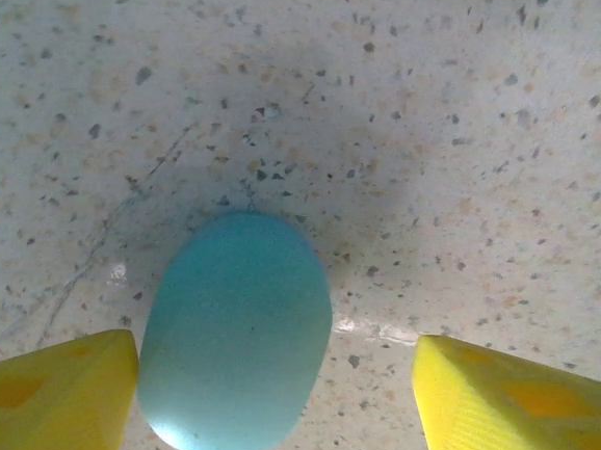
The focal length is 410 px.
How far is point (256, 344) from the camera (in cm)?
9.0
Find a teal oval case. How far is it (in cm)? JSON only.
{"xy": [239, 326], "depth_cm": 8.9}
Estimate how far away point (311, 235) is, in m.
0.108
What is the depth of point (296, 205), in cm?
10.6
